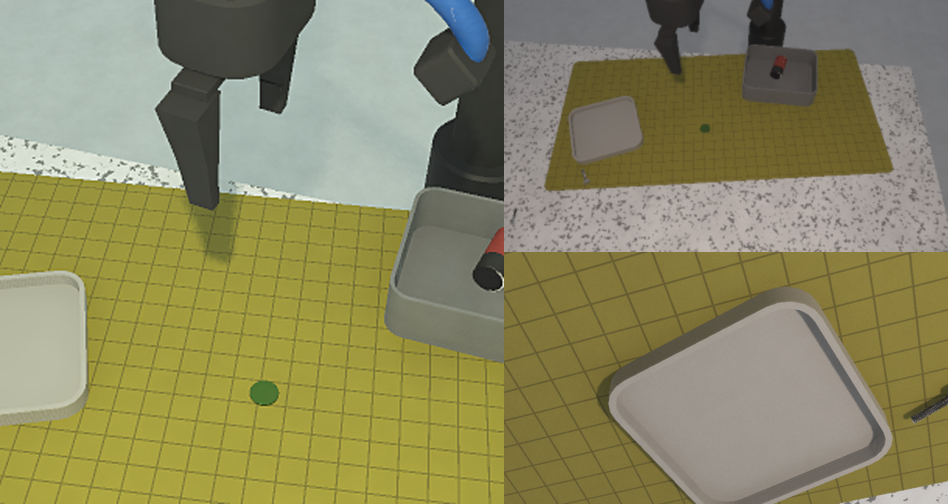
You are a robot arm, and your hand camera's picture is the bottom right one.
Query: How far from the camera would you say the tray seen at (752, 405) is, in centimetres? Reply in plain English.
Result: The depth of the tray seen at (752, 405) is 41.4 centimetres.
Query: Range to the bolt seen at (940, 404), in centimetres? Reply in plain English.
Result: The bolt seen at (940, 404) appears at a camera distance of 41.6 centimetres.
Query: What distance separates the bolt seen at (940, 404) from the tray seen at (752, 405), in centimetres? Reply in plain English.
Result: The real-world distance between the bolt seen at (940, 404) and the tray seen at (752, 405) is approximately 10.8 centimetres.
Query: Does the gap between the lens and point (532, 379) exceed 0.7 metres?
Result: no
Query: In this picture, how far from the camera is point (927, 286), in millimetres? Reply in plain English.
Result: The z-distance from the camera to point (927, 286) is 373 millimetres.
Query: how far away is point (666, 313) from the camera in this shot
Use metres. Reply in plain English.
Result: Point (666, 313) is at a depth of 0.373 metres.
